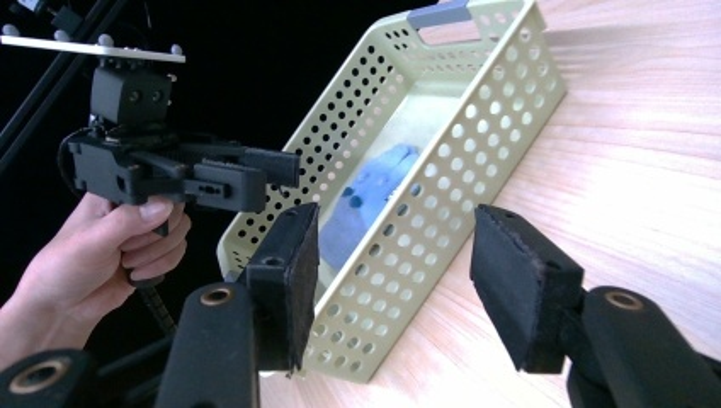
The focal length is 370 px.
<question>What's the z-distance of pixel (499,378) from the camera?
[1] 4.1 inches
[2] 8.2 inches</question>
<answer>[2]</answer>
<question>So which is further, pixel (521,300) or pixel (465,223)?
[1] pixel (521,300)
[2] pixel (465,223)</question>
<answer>[2]</answer>
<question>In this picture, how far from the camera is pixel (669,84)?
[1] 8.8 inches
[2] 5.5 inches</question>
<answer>[1]</answer>
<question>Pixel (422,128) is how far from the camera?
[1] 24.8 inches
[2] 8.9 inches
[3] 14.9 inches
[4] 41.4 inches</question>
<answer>[3]</answer>
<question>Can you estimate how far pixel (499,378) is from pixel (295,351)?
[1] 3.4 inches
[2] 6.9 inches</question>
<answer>[2]</answer>
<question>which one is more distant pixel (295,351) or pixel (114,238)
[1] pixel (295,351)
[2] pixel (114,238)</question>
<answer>[2]</answer>
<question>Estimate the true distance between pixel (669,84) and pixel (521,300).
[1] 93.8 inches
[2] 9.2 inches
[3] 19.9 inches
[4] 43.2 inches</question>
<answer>[2]</answer>
